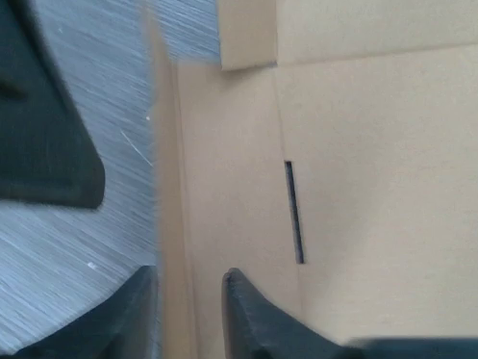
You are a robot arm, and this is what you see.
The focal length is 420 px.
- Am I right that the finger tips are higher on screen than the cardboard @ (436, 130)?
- No
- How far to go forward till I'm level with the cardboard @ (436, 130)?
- 0.124 m
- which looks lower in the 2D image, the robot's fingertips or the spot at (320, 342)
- The spot at (320, 342)
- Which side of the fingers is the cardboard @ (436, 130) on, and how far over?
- Right 0.151 m
